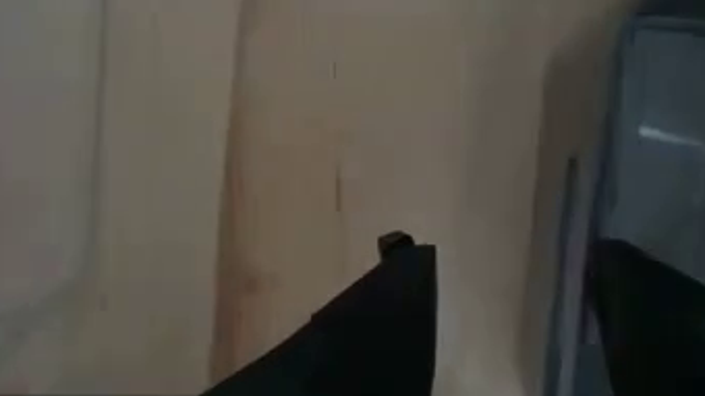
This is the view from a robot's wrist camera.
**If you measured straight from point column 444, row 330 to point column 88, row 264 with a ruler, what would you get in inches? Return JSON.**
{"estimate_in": 4.0}

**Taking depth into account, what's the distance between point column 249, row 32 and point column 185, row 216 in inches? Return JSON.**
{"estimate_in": 2.1}

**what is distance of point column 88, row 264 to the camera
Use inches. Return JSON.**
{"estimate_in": 7.9}

